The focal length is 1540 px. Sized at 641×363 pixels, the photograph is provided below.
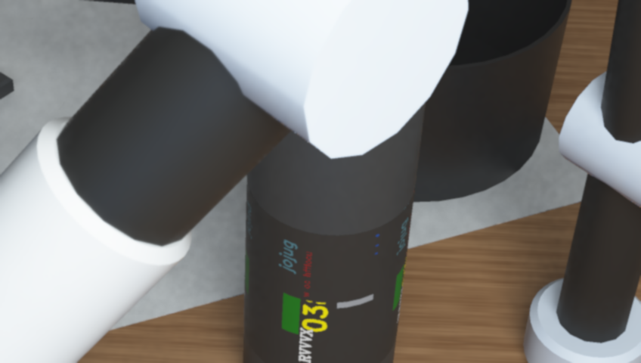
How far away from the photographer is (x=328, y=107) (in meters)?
0.347

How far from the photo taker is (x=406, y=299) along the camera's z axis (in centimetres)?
95.4

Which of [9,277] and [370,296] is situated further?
[370,296]

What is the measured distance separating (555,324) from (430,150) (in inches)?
5.89

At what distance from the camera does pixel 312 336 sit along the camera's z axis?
0.826m

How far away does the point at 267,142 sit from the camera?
0.375 meters

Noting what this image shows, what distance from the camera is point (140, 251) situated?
0.385 m

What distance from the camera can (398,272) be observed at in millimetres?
824

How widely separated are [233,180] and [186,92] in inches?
1.21

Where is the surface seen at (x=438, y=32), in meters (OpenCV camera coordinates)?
(0.028, -0.035, 0.365)

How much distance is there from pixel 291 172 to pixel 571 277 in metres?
0.205

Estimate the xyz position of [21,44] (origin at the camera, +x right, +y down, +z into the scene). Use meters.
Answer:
(-0.216, -0.099, 1.117)

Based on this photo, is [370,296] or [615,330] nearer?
[370,296]

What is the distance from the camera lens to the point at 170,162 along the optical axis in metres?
0.370

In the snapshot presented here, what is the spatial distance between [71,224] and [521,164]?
69.2 cm

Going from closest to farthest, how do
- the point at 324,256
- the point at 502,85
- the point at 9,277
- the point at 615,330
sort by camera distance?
the point at 9,277
the point at 324,256
the point at 615,330
the point at 502,85

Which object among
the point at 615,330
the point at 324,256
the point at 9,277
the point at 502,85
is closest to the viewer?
the point at 9,277

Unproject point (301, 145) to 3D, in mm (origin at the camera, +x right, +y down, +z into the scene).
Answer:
(-9, -17, 736)

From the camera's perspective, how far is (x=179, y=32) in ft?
1.192

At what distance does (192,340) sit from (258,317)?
9.2 centimetres

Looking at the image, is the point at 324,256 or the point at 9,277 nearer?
the point at 9,277

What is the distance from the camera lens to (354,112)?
1.170ft

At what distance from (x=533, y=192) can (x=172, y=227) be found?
66.8 centimetres
